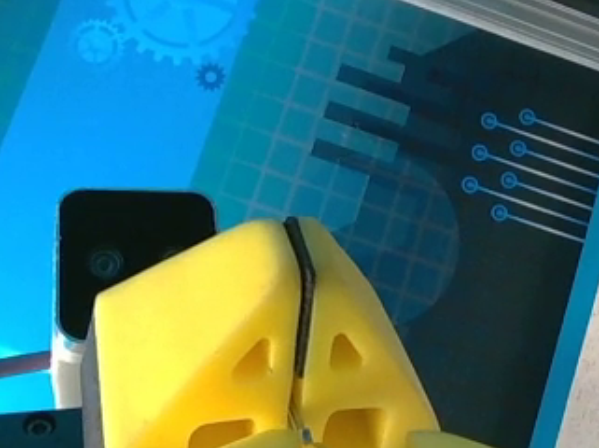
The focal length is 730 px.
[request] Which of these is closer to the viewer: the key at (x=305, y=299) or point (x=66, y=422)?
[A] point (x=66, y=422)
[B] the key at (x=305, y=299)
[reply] [B] the key at (x=305, y=299)
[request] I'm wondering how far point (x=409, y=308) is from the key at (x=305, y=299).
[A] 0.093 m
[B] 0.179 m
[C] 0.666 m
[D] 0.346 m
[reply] [C] 0.666 m
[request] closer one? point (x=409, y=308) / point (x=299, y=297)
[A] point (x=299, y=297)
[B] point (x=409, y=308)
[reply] [A] point (x=299, y=297)
